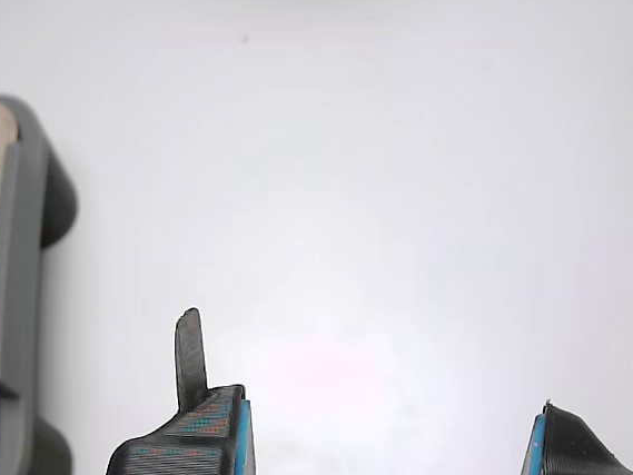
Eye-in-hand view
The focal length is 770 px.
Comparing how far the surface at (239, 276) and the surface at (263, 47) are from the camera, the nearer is the surface at (239, 276).
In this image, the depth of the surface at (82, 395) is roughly 11 in.
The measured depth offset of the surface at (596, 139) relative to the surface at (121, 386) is 2 in.
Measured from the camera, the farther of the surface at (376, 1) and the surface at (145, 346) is the surface at (376, 1).
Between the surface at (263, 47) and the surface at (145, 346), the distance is 6 in.
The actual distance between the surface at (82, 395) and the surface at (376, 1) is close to 9 in.
